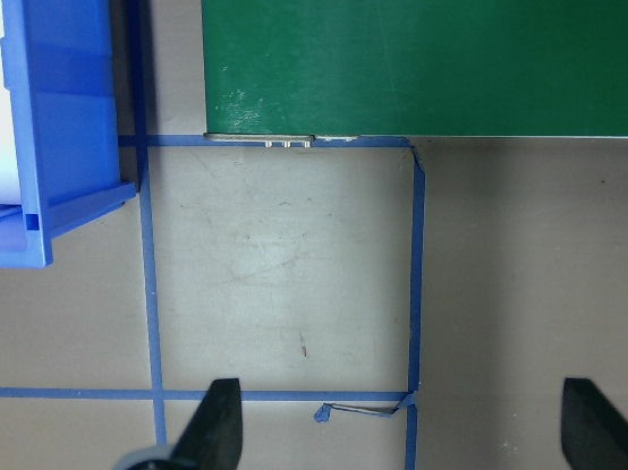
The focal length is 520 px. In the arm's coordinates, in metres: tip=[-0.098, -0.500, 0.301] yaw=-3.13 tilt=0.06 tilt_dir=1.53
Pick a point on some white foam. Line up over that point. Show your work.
White foam: at (6, 197)
Going straight down, the gripper lands at: (380, 204)
Offset right in the image ~ -0.320 m
Offset up in the image ~ 0.014 m
Image right, in the arm's axes = (cos(yaw), sin(yaw)) = (cos(-3.13), sin(-3.13)) = (-1.000, -0.012)
Image up, in the arm's axes = (-sin(yaw), cos(yaw)) = (0.012, -1.000)
Move = offset right * image right + offset up * image up = -0.320 * (-1.000, -0.012) + 0.014 * (0.012, -1.000) = (0.320, -0.010) m
Target = tip + move = (-0.098, -0.500) + (0.320, -0.010) = (0.222, -0.510) m
Distance to move = sqrt(0.320**2 + (-0.010)**2) = 0.320 m
Lined up to begin with (within 0.02 m)? 0.320 >= 0.02, so no
